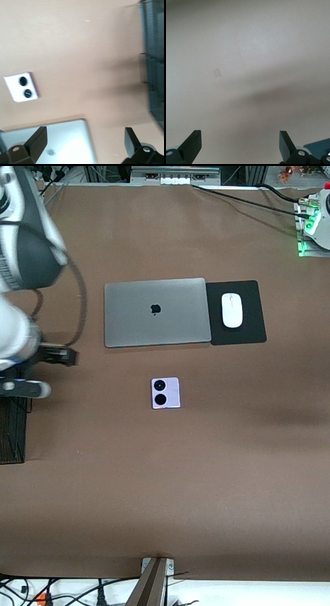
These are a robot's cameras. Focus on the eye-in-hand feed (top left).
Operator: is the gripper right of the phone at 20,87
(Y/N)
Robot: Y
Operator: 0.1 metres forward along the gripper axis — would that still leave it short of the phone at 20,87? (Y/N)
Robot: Y
